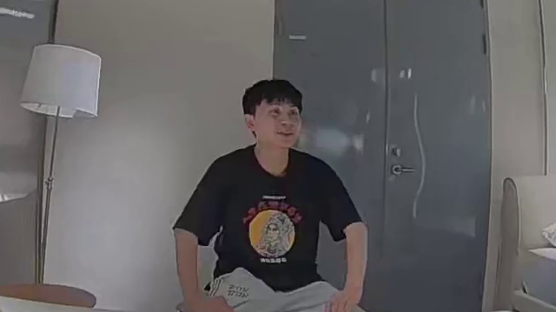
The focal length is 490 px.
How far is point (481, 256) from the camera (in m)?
2.93
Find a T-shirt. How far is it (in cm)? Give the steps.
Location: (265, 220)
Opposite edges: (228, 272), (312, 155)
Apparent span = √((312 - 228)² + (272 - 155)²) = 144 px
True span ≈ 51.6 cm
Distance from the camera = focal length · true span / apparent span = 490 · 51.6 / 144 = 175.6 cm
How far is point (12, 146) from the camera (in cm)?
242.3
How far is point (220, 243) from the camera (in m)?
1.71
